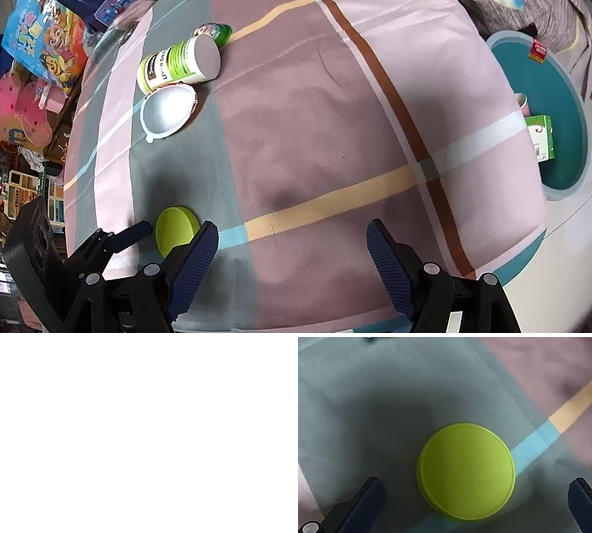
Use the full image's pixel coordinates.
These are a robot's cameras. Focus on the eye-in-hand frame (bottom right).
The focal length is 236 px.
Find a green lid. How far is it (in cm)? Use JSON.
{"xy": [466, 470], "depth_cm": 12.4}
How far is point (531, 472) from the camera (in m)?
0.144
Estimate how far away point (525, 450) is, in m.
0.150
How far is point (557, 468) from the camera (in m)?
0.150
